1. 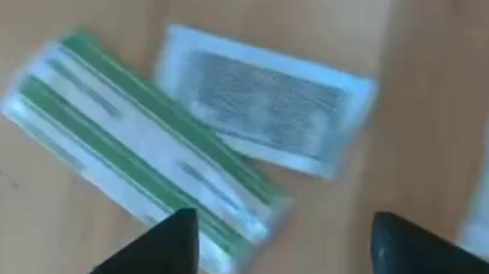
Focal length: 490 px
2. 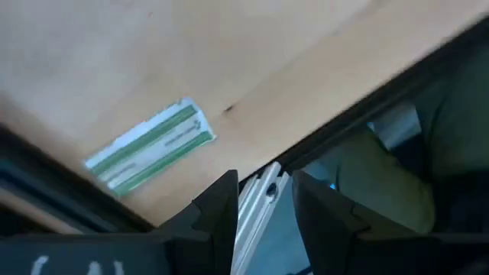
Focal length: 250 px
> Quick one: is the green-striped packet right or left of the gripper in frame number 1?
left
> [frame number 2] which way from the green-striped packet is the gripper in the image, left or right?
right
